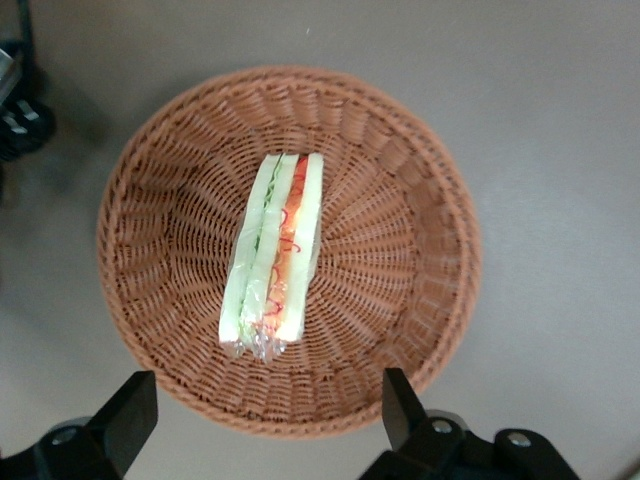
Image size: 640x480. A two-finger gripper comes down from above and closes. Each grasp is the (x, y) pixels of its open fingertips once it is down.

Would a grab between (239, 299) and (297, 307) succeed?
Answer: No

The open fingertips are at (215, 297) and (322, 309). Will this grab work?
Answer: Yes

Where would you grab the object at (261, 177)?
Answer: [[211, 290], [328, 281]]

